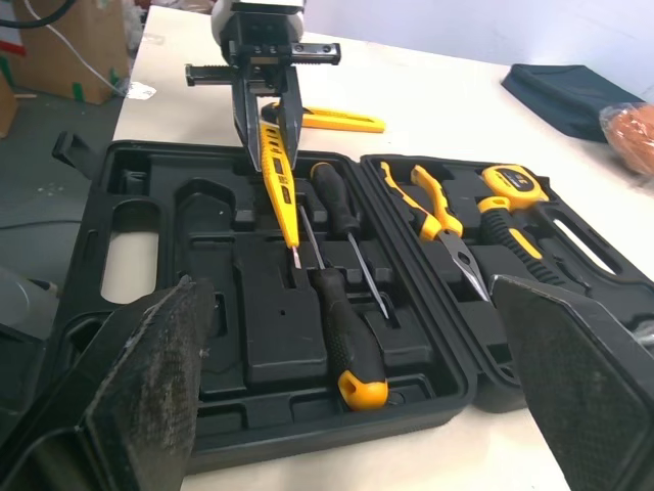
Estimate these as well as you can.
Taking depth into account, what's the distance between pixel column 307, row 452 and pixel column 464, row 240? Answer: 203 millimeters.
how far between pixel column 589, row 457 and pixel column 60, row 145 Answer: 275 millimeters.
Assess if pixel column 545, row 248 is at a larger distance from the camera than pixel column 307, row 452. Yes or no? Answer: Yes.
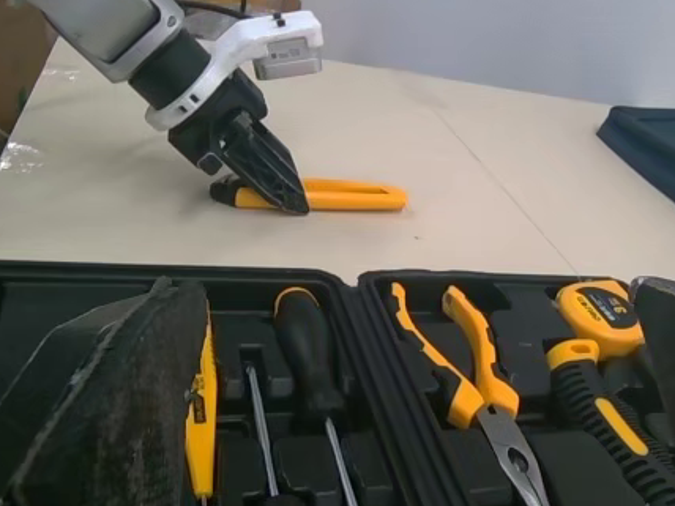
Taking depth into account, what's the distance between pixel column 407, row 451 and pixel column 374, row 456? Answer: 13 millimeters.
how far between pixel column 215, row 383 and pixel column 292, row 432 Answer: 38 millimeters.
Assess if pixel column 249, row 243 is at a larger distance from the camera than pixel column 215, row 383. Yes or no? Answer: Yes.
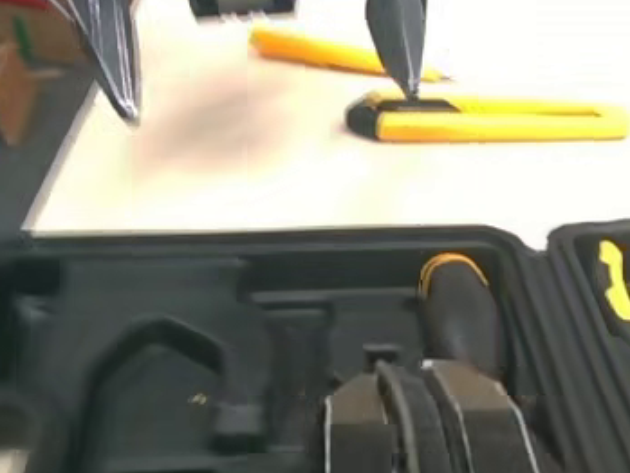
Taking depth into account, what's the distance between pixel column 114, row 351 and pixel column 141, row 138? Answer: 157 millimeters.
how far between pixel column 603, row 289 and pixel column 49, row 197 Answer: 229 millimeters.
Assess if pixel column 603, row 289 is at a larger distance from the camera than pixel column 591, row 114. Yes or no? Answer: No.
